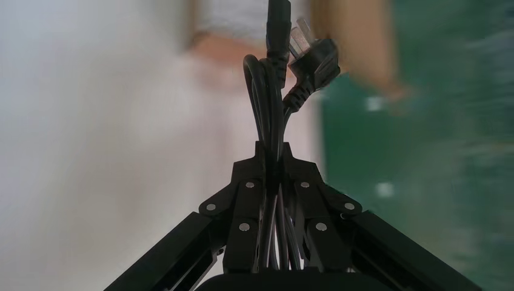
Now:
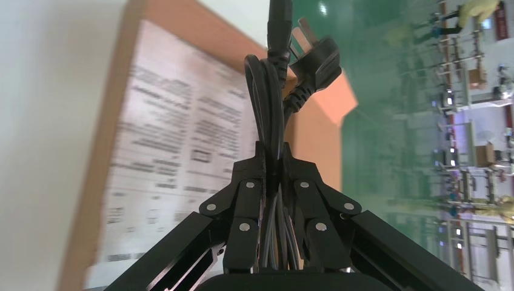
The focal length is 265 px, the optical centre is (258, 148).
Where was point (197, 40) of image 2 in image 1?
out of view
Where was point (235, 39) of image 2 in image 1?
out of view
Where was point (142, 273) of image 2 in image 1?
on the gripper
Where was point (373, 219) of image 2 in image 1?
on the gripper
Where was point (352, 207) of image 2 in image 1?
on the gripper
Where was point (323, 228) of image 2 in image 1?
on the gripper
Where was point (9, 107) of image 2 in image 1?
out of view
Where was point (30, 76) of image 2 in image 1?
out of view
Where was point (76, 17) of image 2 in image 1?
out of view
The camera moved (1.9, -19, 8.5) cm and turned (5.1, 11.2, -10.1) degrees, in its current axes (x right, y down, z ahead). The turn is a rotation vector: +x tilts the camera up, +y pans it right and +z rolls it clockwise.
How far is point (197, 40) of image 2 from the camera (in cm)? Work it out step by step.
Same point in image 1: out of view, so can't triangulate
Depth ≈ 25.4 cm
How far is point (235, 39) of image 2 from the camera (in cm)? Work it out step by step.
Same point in image 1: out of view, so can't triangulate
Depth ≈ 25.4 cm
